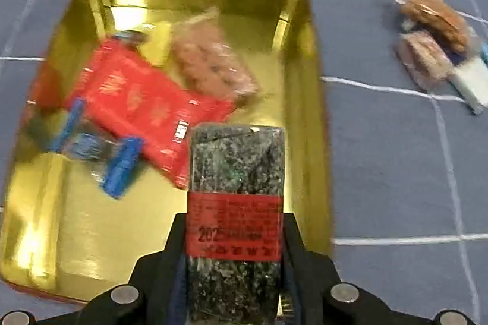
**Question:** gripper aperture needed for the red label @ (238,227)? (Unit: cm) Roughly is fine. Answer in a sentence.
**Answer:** From the image, the width of the red label @ (238,227) is estimated at 2 centimetres.

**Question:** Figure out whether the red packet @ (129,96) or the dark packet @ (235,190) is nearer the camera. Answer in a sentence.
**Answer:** Between the dark packet @ (235,190) and the red packet @ (129,96), the one more in the foreground is the dark packet.

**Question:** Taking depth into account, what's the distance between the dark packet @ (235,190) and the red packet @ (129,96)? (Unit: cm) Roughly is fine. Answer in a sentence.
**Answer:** The red packet @ (129,96) lies at a distance from the dark packet @ (235,190) of about 15 centimetres.

